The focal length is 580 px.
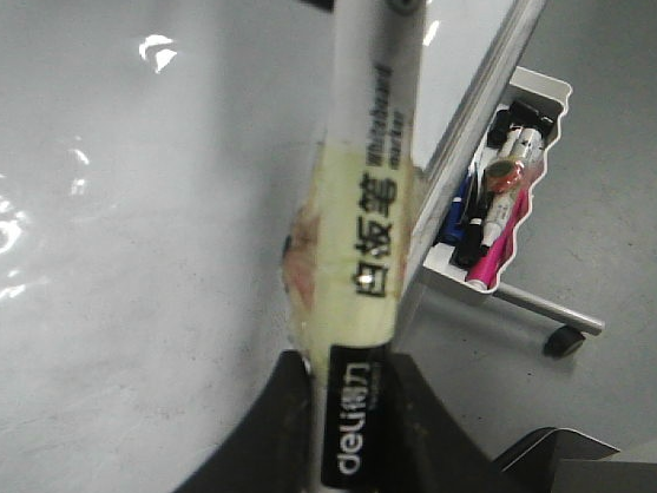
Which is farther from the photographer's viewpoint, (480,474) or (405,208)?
(405,208)

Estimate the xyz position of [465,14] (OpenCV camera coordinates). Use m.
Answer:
(0.067, -0.114, 0.282)

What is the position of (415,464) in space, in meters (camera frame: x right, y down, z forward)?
(0.012, 0.029, 0.078)

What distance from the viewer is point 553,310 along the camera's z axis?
3.776 feet

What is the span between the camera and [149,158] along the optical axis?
0.181 meters

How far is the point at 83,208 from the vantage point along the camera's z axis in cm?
17.1

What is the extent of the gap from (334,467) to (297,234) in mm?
42

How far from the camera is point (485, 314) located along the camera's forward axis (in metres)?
1.173

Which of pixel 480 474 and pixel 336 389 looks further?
pixel 336 389

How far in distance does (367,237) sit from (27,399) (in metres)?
0.112

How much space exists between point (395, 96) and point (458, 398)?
107.2cm

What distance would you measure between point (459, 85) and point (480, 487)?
0.235 meters

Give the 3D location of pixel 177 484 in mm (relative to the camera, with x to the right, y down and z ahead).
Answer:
(-42, 65, 165)

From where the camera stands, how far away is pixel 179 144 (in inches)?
7.25

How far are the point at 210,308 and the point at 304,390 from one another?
9.0cm

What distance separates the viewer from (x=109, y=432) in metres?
0.163

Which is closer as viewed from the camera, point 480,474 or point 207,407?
point 480,474

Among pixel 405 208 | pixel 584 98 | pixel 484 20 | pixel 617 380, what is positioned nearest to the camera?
pixel 405 208

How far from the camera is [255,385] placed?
186 mm

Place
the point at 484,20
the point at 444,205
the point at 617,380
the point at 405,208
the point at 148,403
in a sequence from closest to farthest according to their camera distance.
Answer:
the point at 405,208 → the point at 148,403 → the point at 444,205 → the point at 484,20 → the point at 617,380

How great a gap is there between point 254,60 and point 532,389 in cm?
104.4

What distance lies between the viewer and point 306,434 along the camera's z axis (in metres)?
0.095

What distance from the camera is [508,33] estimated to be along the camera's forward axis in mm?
305
